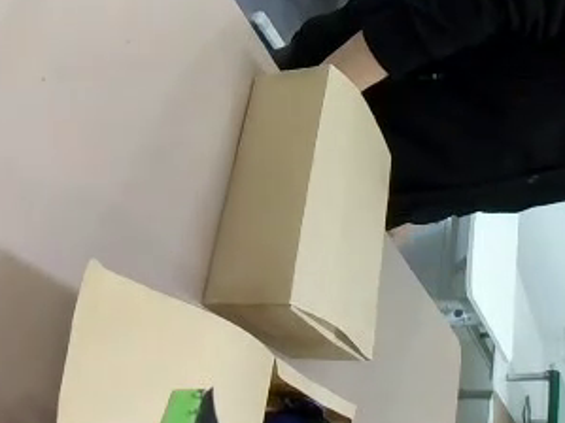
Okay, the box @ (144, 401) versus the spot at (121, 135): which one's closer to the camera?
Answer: The box @ (144, 401).
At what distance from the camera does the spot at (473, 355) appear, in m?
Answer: About 2.044 m.
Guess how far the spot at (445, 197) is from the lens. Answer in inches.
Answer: About 38.6 in.
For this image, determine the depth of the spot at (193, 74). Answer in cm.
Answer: About 59.2 cm.
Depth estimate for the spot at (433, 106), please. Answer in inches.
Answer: About 36.3 in.
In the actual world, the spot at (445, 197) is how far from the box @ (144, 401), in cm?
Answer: About 68.2 cm.
